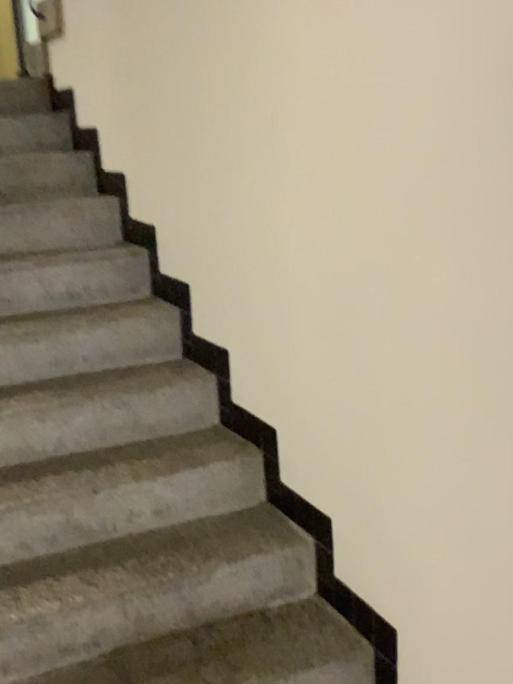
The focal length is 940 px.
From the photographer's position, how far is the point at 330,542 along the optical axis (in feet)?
7.91

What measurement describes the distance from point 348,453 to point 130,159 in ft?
5.41

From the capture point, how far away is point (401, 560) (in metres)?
2.07

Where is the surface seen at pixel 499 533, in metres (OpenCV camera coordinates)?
(0.45, 0.35, 1.73)

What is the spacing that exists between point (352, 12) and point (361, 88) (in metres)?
0.15

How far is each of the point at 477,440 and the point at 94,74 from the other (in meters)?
2.44

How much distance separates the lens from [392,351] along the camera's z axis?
1987 mm

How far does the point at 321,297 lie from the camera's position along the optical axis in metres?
2.24

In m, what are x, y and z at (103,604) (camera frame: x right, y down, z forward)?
(-0.38, 0.65, 2.27)

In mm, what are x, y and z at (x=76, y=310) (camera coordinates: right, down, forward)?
(-621, -107, 3247)

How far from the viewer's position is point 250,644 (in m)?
2.31

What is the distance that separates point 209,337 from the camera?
293 cm

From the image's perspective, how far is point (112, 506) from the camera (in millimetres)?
2547

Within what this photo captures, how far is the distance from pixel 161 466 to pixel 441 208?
1.27 m

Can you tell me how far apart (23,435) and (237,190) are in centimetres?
93

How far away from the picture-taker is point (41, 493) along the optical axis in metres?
2.55

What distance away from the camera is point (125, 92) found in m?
3.33
